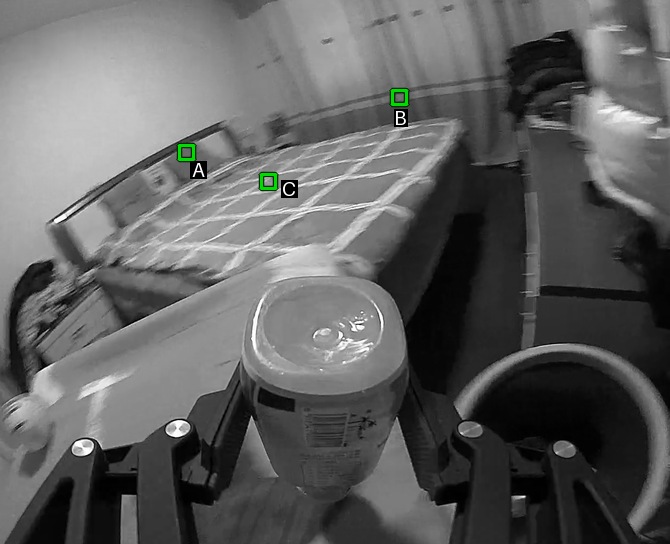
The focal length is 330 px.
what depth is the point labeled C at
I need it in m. 1.88 m
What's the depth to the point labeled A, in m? 2.49 m
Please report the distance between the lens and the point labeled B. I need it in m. 2.61 m
